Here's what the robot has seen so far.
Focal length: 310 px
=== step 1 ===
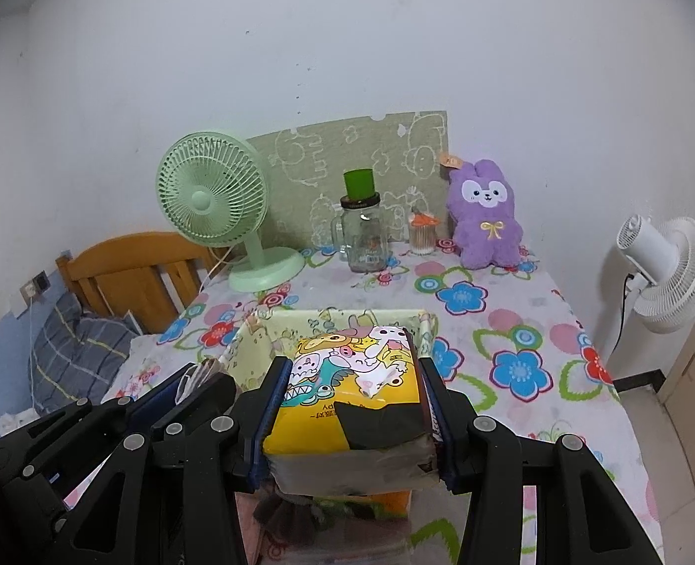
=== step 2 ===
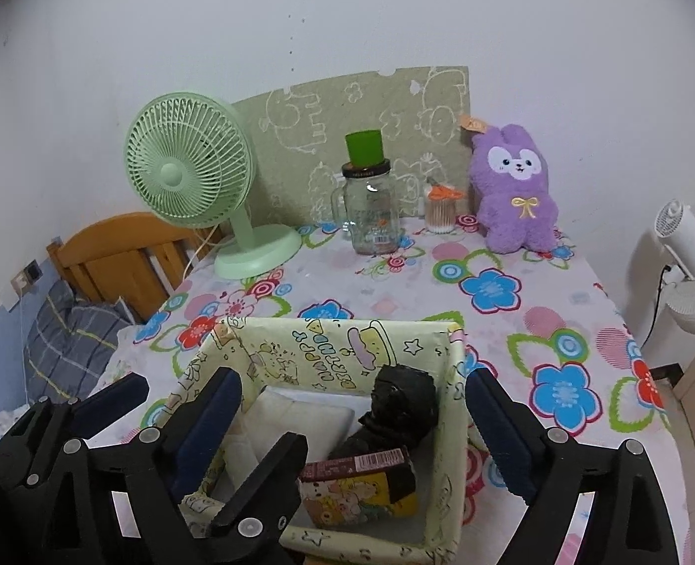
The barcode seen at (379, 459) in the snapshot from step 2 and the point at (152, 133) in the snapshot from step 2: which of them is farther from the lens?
point at (152, 133) in the snapshot from step 2
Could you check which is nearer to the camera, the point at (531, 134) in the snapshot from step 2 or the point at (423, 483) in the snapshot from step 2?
point at (423, 483) in the snapshot from step 2
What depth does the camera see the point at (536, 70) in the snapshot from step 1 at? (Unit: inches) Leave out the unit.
16.9
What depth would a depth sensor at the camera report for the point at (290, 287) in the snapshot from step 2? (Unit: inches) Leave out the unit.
17.8
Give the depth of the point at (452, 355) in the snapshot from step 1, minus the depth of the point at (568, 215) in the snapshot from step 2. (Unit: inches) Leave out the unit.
-5.3
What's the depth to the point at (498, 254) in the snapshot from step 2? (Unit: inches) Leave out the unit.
16.6
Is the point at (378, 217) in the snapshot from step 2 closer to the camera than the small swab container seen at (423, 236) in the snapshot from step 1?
yes
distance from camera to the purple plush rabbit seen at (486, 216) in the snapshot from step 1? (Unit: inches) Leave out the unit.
19.7
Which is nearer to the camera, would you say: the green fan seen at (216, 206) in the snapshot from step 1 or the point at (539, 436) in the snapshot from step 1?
point at (539, 436) in the snapshot from step 1
